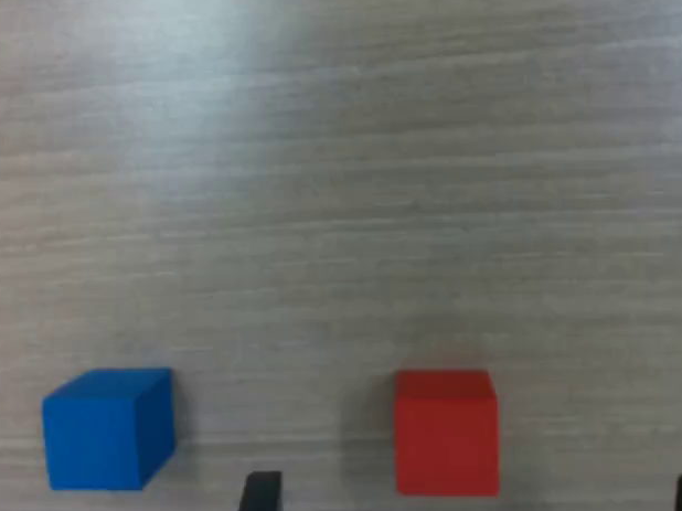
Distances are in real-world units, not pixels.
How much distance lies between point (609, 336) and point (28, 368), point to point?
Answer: 16.8 centimetres
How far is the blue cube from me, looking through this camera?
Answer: 17.4 centimetres
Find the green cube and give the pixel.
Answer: Can't see any green cube
